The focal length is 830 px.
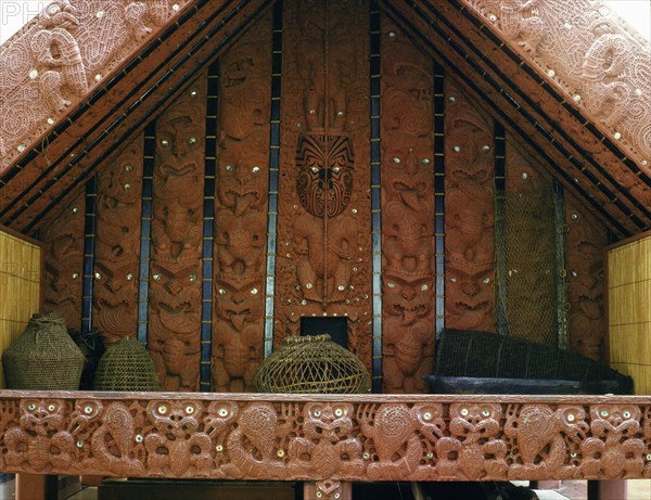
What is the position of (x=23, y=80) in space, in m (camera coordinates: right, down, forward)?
(-1.68, -0.94, 4.61)

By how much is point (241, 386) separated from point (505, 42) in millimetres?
2899

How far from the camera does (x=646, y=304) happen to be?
5.12 m

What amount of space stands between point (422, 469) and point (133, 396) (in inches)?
60.4

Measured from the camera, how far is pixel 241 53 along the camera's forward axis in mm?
6098

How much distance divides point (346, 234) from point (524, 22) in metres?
2.02

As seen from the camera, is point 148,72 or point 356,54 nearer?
point 148,72

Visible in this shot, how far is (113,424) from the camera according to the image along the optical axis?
427cm

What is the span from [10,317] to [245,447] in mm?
1895

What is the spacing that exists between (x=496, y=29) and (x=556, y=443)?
2266 millimetres

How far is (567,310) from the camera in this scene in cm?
586

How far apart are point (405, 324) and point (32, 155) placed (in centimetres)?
274

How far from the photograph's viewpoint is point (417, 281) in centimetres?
593

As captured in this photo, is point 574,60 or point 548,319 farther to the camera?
point 548,319

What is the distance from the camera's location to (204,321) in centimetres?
586

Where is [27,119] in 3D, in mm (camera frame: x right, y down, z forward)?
(-1647, -720, 4578)

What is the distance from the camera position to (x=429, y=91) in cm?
610

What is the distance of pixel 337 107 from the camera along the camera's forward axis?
6062mm

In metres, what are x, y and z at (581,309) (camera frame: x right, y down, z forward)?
(1.81, 0.42, 5.87)

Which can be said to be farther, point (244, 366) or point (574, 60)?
point (244, 366)

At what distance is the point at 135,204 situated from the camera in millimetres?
5945
